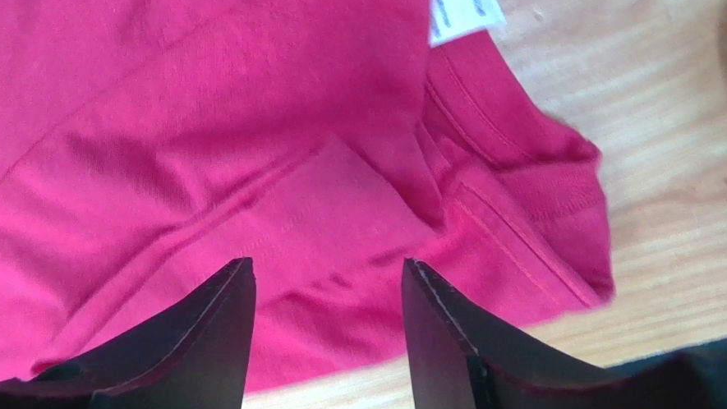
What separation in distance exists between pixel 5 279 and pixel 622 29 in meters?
0.264

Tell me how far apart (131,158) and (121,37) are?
0.044 m

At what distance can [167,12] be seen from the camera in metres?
0.174

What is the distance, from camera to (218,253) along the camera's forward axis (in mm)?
211

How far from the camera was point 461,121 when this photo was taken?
0.636 feet

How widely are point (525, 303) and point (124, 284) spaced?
0.160m

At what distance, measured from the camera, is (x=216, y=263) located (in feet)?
0.695

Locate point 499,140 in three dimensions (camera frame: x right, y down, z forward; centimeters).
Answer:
(4.9, -2.3, 19.7)

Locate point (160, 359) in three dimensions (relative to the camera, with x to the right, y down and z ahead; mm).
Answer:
(-31, 23, 78)

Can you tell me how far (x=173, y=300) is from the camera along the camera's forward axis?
21.8 cm

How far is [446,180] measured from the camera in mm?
191

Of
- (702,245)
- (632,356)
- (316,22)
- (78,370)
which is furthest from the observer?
(632,356)

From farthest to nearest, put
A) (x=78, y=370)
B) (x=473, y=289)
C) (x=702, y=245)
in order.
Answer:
(x=702, y=245), (x=473, y=289), (x=78, y=370)

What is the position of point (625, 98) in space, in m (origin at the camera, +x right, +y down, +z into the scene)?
(0.094, -0.038, 0.196)

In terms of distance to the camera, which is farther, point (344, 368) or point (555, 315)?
point (344, 368)

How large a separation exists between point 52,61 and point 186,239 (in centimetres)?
8.1

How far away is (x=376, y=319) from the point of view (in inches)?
8.35

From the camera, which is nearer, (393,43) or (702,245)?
(393,43)

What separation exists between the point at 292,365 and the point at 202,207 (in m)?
0.081

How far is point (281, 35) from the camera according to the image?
0.179 m

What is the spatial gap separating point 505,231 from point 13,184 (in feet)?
0.620

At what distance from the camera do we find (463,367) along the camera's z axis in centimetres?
8.0

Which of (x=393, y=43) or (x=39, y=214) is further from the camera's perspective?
(x=39, y=214)
